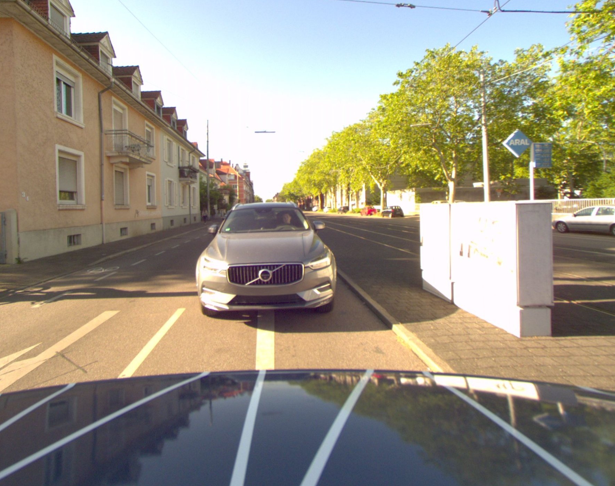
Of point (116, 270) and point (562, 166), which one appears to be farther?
point (562, 166)

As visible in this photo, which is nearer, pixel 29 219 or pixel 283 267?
pixel 283 267

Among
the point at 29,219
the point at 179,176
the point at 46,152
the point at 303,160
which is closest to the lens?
the point at 29,219

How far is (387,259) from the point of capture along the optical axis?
9418 millimetres

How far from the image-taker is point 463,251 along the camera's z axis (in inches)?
175

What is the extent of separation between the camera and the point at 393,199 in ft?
174

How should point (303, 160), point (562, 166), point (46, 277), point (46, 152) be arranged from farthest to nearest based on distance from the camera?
point (303, 160), point (562, 166), point (46, 152), point (46, 277)

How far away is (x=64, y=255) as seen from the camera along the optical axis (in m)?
10.2

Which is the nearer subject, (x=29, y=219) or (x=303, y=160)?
(x=29, y=219)

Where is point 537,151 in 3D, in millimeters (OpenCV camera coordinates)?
(16784, -7001, 25791)

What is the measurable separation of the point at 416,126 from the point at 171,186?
19832 millimetres

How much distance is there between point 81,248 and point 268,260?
11006 millimetres

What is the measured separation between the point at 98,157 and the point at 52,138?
289cm

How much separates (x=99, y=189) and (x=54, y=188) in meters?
2.98

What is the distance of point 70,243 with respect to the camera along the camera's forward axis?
11.2 meters

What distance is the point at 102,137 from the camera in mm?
12431

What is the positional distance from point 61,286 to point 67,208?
4.98 m

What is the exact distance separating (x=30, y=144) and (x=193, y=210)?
863 inches

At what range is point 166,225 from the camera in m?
21.5

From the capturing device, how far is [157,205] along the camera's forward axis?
19.9 m

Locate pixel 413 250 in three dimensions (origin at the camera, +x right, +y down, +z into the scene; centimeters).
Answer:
(334, 19, 1110)

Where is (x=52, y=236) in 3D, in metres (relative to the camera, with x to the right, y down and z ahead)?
(-8.60, -0.18, 9.60)

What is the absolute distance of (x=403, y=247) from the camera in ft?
38.7
